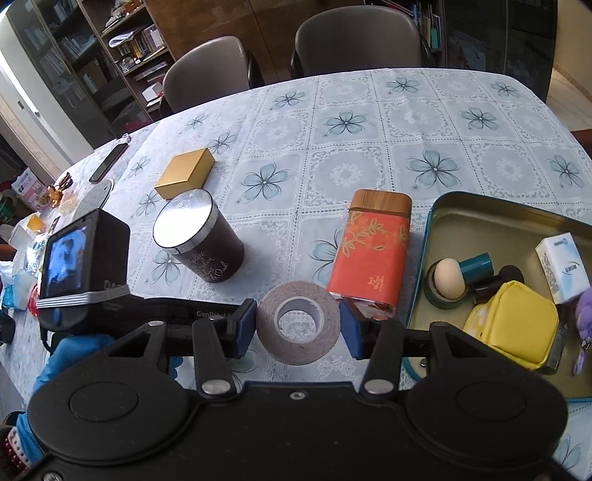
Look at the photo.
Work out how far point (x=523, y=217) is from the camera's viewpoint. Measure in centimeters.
It's roughly 24.5 cm from the lens.
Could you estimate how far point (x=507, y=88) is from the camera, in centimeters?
About 41.1 cm.
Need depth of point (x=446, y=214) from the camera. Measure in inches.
Close to 11.3 in.
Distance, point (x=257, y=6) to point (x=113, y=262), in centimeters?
Just about 157.6 cm.
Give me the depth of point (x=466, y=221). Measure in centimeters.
Roughly 27.9 cm.
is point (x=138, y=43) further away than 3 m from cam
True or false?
False.
